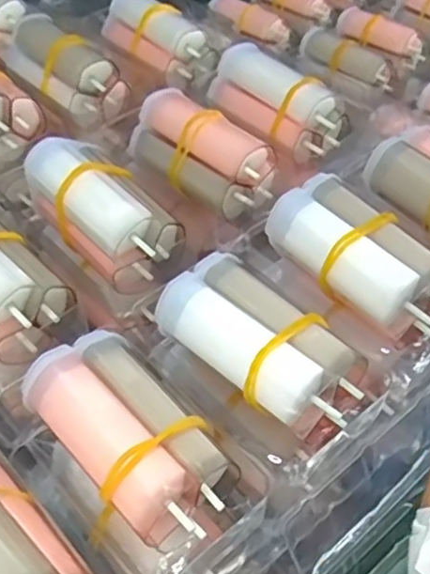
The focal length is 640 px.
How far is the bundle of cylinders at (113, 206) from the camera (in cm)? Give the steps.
Edge pixels: (28, 152), (156, 281)
Actual span ≈ 7.0 cm
Apparent span = √((156 − 28)² + (281 − 152)²) = 182 px
Depth = focal length × actual span / apparent span = 640 × 7.0 / 182 = 24.6 cm
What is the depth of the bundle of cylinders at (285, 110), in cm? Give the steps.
Edge pixels: (217, 64), (339, 142)
Actual span ≈ 6.6 cm
Apparent span = √((339 − 217)² + (142 − 64)²) = 145 px
Depth = focal length × actual span / apparent span = 640 × 6.6 / 145 = 29.1 cm
